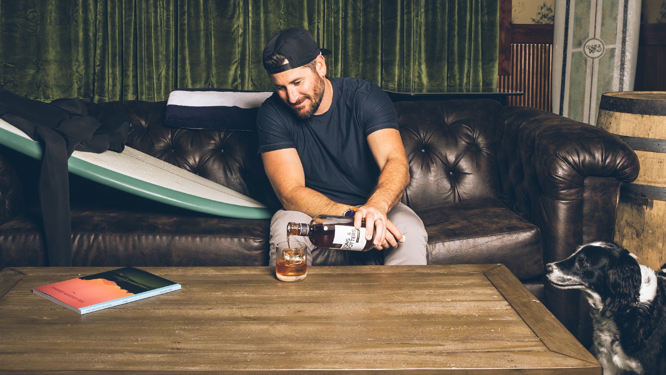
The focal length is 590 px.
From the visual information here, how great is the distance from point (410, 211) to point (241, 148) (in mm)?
914

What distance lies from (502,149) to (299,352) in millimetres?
1725

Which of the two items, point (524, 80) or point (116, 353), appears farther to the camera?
point (524, 80)

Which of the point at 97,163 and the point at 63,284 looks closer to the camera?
the point at 63,284

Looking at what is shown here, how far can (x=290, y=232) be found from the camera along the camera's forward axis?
1375 millimetres

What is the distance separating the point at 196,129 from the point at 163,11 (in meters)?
1.55

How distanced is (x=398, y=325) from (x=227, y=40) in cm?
313

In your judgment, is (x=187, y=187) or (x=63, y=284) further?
(x=187, y=187)

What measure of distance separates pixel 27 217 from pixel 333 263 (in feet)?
3.72

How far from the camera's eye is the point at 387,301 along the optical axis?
49.0 inches

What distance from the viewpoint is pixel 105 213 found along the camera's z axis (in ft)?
7.16

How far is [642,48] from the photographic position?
3.84 metres

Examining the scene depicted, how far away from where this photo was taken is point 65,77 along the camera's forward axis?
3.86 meters

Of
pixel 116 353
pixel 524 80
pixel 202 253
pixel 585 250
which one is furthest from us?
pixel 524 80

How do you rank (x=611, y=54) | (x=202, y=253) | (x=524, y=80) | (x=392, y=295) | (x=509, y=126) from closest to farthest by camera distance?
(x=392, y=295), (x=202, y=253), (x=509, y=126), (x=611, y=54), (x=524, y=80)

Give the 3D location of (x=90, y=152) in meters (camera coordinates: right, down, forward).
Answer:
(-0.89, -0.13, 2.15)

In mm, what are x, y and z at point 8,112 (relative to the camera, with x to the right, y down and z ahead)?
(-1166, -270, 2100)

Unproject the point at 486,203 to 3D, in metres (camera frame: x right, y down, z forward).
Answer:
(0.61, 0.06, 2.37)

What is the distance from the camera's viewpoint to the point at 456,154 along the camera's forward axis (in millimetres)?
2530

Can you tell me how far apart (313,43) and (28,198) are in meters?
1.29

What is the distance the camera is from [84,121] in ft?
7.30

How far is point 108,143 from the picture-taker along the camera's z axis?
7.37ft

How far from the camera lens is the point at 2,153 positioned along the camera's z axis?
2.12 meters
